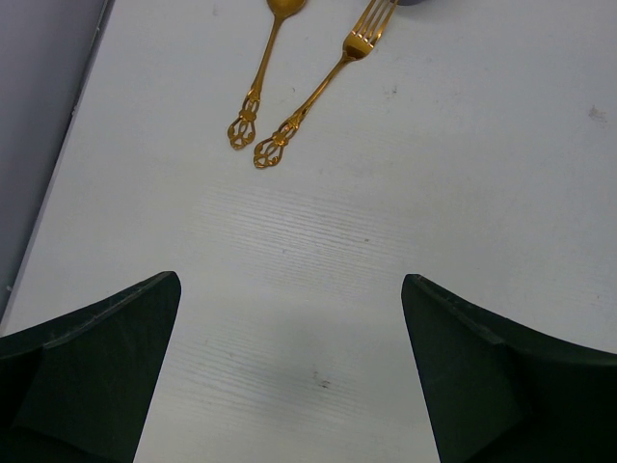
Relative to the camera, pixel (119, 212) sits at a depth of 33.9 cm.
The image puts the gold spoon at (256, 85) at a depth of 35.3 cm.
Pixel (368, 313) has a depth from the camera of 32.8 cm.
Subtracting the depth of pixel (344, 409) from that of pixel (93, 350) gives -22.8 cm.
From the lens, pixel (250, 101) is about 35.1 cm away.
